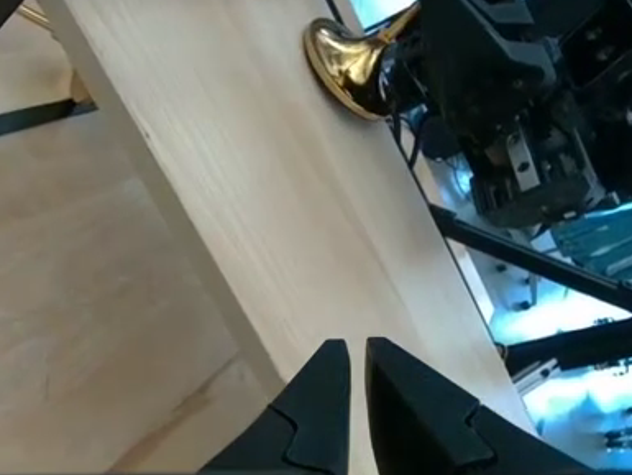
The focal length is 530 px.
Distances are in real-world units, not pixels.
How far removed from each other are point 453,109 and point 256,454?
26.8cm

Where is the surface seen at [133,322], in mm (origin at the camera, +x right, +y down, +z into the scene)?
(-112, 53, 322)

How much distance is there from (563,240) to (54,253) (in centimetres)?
358.5

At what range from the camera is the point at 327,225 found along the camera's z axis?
249 millimetres

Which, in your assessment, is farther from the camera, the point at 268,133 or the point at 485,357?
the point at 485,357

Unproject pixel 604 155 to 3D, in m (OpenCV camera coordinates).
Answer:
(0.173, -0.049, 0.324)

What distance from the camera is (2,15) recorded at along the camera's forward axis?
7.05 inches

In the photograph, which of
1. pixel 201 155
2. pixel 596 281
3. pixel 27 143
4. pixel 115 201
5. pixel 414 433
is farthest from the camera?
pixel 596 281

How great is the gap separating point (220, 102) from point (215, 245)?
6.4 centimetres

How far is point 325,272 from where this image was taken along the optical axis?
237 mm

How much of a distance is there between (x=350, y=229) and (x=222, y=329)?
15.9 centimetres

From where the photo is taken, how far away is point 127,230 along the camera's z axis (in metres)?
0.34

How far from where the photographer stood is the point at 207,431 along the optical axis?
0.34 metres

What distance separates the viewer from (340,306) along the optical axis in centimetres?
23.7

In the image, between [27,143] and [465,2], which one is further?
[27,143]

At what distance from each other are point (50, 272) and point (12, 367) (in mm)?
57

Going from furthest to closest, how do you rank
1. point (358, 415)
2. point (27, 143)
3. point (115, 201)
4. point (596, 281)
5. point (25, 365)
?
point (596, 281), point (115, 201), point (27, 143), point (25, 365), point (358, 415)

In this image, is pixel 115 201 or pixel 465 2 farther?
pixel 115 201

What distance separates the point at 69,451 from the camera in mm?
266

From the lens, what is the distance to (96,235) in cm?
32.2

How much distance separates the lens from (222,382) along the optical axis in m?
0.36

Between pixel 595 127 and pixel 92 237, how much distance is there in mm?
304

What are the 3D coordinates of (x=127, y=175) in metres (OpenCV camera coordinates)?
(-0.128, -0.042, 0.358)
